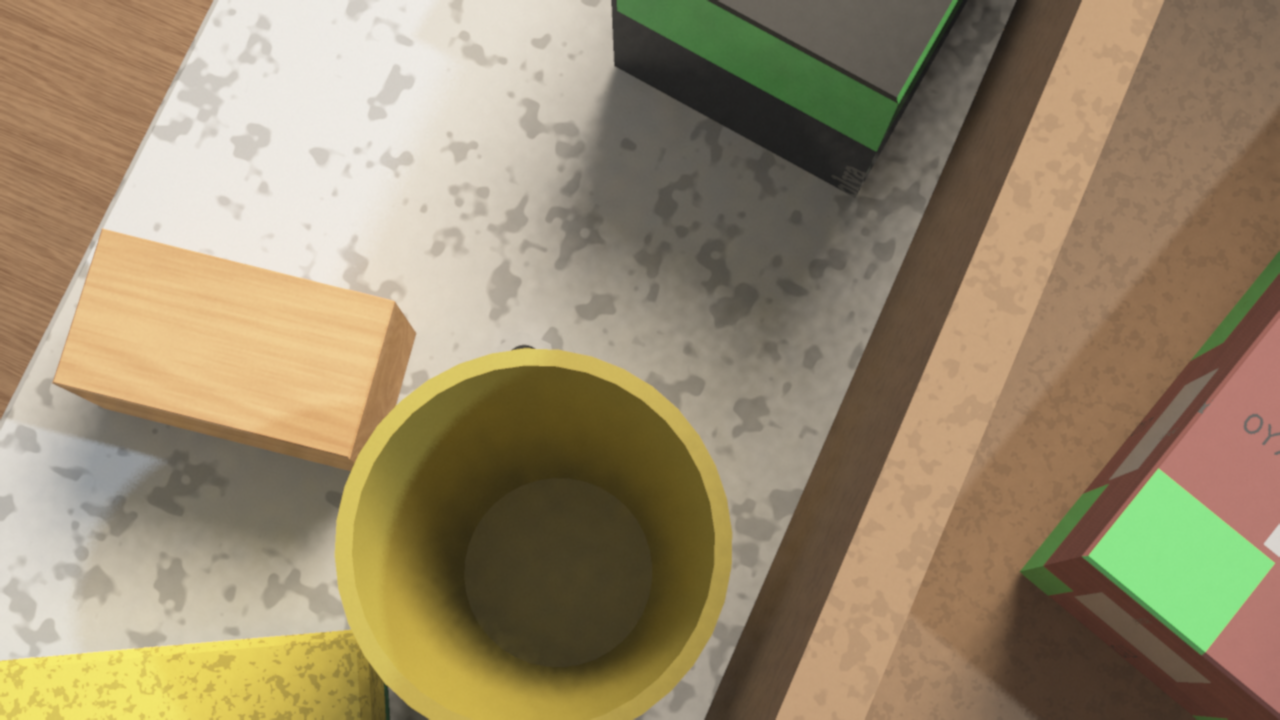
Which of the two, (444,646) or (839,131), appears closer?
(444,646)

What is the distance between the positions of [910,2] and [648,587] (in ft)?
0.454

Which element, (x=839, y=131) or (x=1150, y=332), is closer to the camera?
(x=839, y=131)

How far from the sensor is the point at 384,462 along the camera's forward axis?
292mm

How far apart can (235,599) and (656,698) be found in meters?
0.132

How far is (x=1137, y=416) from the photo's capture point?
0.377 meters

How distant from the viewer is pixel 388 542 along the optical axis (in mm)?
307

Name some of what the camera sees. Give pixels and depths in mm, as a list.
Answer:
- cup (533, 542): 371 mm

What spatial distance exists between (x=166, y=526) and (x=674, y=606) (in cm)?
12.7

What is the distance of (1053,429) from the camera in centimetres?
37.7

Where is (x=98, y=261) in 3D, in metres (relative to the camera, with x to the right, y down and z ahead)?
(-0.115, -0.021, 0.350)

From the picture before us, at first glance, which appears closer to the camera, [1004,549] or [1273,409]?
[1273,409]

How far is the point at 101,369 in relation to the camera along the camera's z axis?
34.6 cm

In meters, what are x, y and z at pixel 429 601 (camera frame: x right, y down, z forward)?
(-0.042, 0.048, 0.332)

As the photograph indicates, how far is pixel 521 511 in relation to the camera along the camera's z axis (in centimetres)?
37.2

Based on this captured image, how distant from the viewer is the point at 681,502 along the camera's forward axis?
12.34 inches

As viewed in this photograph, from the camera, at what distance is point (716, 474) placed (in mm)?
287

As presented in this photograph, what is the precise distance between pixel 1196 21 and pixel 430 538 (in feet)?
0.716
